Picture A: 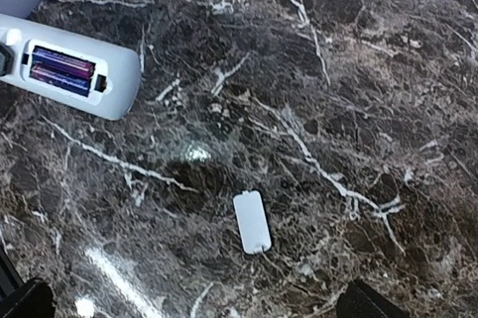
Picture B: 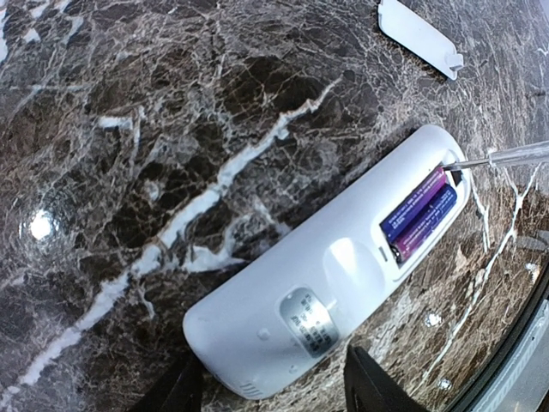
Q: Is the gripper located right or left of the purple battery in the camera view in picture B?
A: left
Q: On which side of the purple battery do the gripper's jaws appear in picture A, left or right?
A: right
